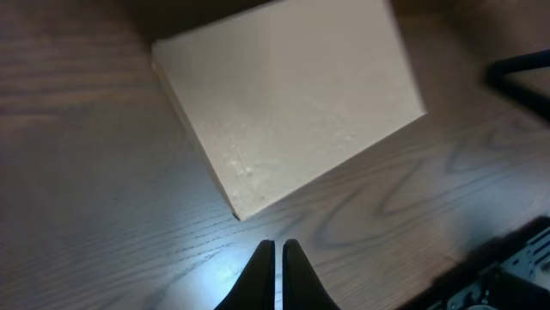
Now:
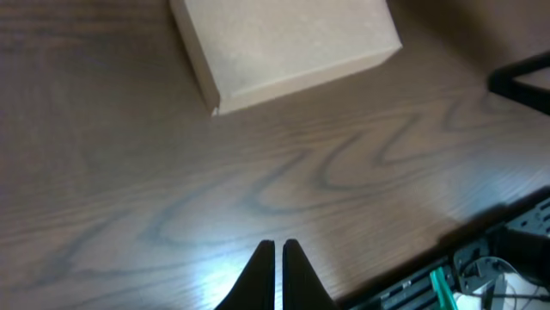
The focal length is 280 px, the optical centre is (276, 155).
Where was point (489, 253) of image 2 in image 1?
[481, 296]
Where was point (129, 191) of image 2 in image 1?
[121, 275]
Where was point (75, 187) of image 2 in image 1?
[61, 279]
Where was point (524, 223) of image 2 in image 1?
[516, 261]
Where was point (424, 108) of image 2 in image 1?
[429, 151]
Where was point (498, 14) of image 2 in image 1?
[513, 39]
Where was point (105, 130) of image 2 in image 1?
[89, 215]
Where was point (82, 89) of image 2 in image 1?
[58, 172]
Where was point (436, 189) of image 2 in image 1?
[434, 233]
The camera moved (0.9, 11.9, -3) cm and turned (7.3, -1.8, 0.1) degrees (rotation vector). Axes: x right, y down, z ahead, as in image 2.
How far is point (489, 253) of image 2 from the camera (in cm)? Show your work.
In image 1: (481, 296)
Lens distortion: small
Without the rotation = (481, 296) rotated by (-7.3, 1.8, -0.1) degrees = (512, 348)
Disparity in y = 348 - 253 = 95 px
Pixels from centre = 348 - 155 = 193 px
Depth = (focal length · move down - pixels from centre · move ahead) / disparity = (280 · 11.9 - 193 · (-3)) / 95 = (3332 - (-579)) / 95 = 3911 / 95 = 41.2 cm
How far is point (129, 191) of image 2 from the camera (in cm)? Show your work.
In image 1: (121, 275)
Lens distortion: small
Without the rotation = (121, 275) rotated by (-7.3, 1.8, -0.1) degrees = (123, 318)
Disparity in y = 318 - 191 = 127 px
Pixels from centre = 318 - 155 = 163 px
Depth = (focal length · move down - pixels from centre · move ahead) / disparity = (280 · 11.9 - 163 · (-3)) / 127 = (3332 - (-489)) / 127 = 3821 / 127 = 30.1 cm
